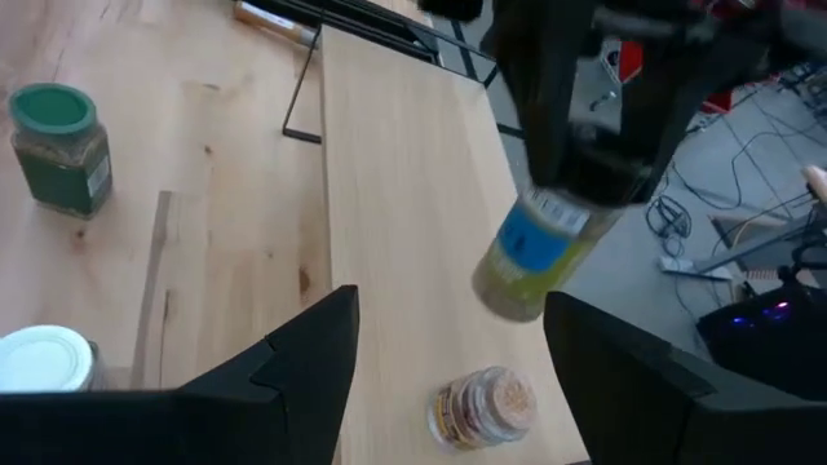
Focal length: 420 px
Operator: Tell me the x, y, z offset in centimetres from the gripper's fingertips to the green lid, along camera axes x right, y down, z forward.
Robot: [-25.6, -10.5, 17.3]
